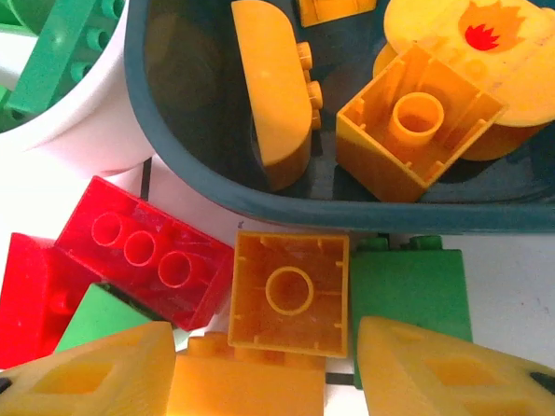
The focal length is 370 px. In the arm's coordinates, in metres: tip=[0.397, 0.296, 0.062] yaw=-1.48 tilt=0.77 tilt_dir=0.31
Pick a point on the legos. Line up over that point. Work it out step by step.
Legos: at (289, 295)
Spot straight below the gripper: (268, 338)
Gap right in the picture ≈ 0.004 m
Gap up in the picture ≈ 0.012 m
Picture right, in the arm's axes = (cos(yaw), sin(yaw)) = (cos(-1.48), sin(-1.48)) = (0.091, -0.996)
Picture up, in the arm's axes = (-sin(yaw), cos(yaw)) = (0.996, 0.091)
Move = gap right × picture right + gap up × picture up = 0.004 × (0.091, -0.996) + 0.012 × (0.996, 0.091) = (0.012, -0.003) m
Target = tip + move = (0.397, 0.296) + (0.012, -0.003) = (0.409, 0.293) m
Distance to move = √(0.012² + (-0.003)²) = 0.012 m
Lined up before the move (within 0.02 m)? 0.012 < 0.02, so yes
